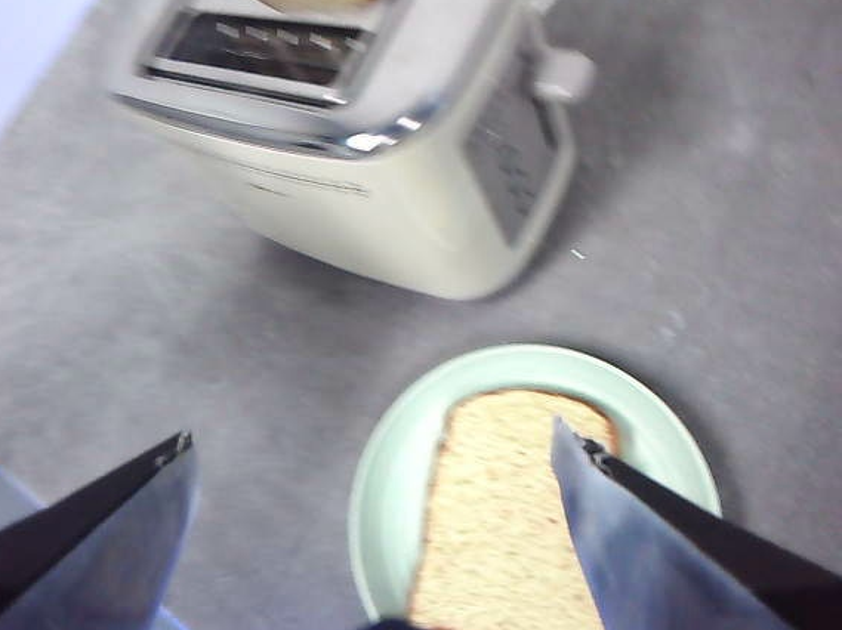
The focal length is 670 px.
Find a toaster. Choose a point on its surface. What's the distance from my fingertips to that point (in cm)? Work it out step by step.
Where the fingertips would meet: at (379, 449), depth ≈ 13.4 cm
Toaster: at (389, 136), depth ≈ 31.2 cm
Forward = object depth − fingertip depth = 31.2 − 13.4 = 17.8 cm
Right of the fingertips ≈ 0.5 cm
Down from the fingertips ≈ -11.2 cm
Total distance = √(forward² + right² + down²) = √(17.8² + 0.5² + (-11.2)²) = 21.0 cm
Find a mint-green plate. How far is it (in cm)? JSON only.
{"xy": [389, 491], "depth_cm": 42.1}
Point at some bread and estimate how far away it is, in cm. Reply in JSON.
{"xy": [502, 584], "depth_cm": 35.6}
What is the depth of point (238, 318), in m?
0.542
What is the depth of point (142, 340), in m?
0.575
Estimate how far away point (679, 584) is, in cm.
9.0
